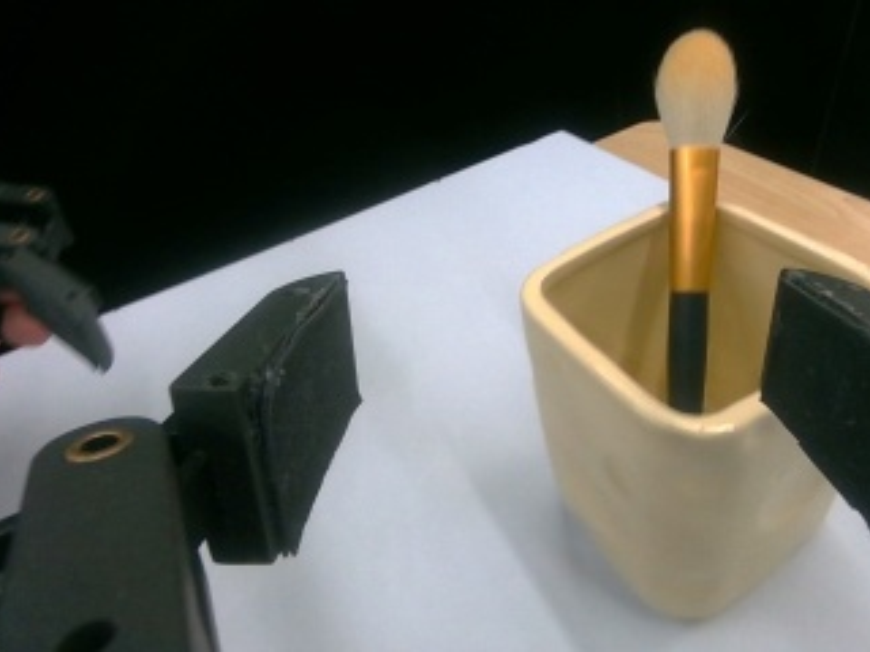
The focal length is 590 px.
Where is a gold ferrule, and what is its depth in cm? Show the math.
Pixel: (694, 183)
Endpoints: (694, 148), (694, 289)
Apparent size = 289 − 148 = 141 px
True size ≈ 4.6 cm
Depth = focal length × true size / apparent size = 590 × 4.6 / 141 = 19.2 cm
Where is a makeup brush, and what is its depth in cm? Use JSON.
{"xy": [697, 66], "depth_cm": 18.7}
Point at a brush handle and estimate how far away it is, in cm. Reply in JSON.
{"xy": [689, 302], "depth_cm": 19.4}
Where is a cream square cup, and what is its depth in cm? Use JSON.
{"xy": [697, 493], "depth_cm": 14.7}
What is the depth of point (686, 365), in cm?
19.7
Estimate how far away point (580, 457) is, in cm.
19.0
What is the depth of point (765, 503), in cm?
16.2
